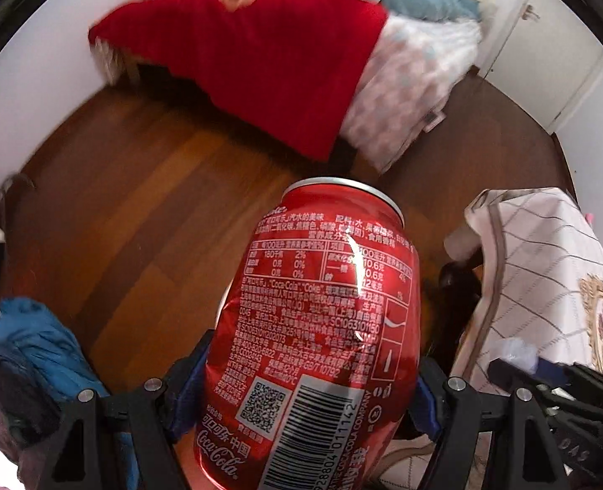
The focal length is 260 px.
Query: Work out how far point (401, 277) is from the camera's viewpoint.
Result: 8.1 cm
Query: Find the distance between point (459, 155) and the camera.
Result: 91.0 cm
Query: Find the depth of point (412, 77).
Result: 38.1 cm
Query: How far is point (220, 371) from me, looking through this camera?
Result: 7.7 cm
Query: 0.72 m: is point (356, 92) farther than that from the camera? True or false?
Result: False
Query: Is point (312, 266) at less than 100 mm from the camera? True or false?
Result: True
